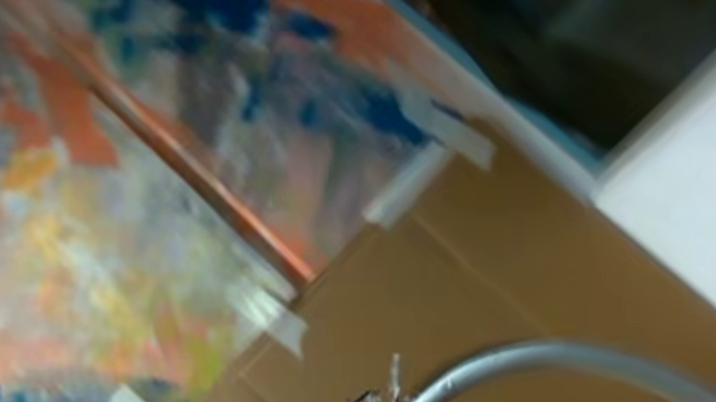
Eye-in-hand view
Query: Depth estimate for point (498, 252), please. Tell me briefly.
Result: Approximately 982 millimeters.
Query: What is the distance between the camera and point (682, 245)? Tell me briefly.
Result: Somewhere near 898 millimeters.
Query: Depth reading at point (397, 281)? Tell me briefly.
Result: Looks like 971 millimeters.
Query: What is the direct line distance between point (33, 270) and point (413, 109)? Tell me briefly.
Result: Straight line: 700 millimeters.
